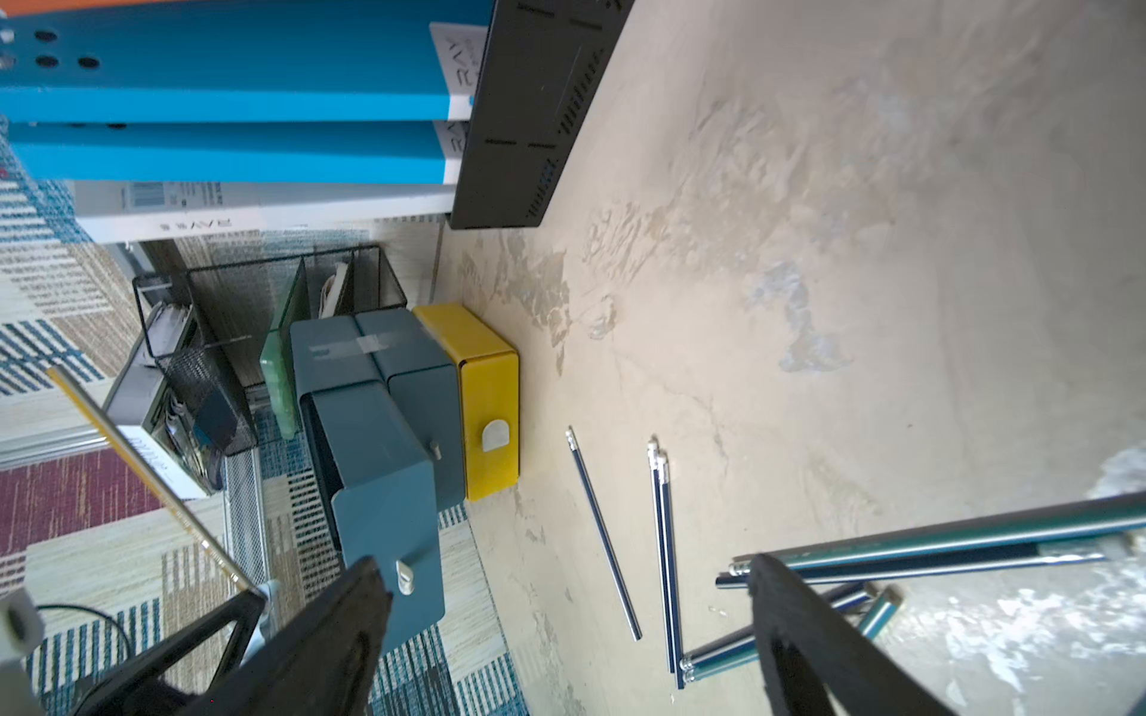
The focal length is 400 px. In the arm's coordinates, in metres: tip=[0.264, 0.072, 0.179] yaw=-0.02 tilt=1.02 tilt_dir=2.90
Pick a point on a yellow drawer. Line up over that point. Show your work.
Yellow drawer: at (483, 356)
Where the gripper would land: (883, 421)
Offset right in the picture ~ -0.359 m
Offset up in the picture ~ -0.052 m (as if seen from straight overhead; perspective puts the point's pixel above the landing spot)
Picture right, in the arm's axes = (cos(yaw), sin(yaw)) = (cos(-0.02), sin(-0.02)) = (1.000, -0.020)
Picture up, in the arm's axes = (-sin(yaw), cos(yaw)) = (0.020, 1.000)
Move = offset right * picture right + offset up * picture up = -0.359 * (1.000, -0.020) + (-0.052) * (0.020, 1.000) = (-0.360, -0.045) m
Target = tip + move = (0.264, 0.072) + (-0.360, -0.045) = (-0.096, 0.027) m
Length of the move = sqrt((-0.360)**2 + (-0.045)**2) = 0.363 m
Lined up before the move (within 0.02 m)? 0.363 >= 0.02, so no
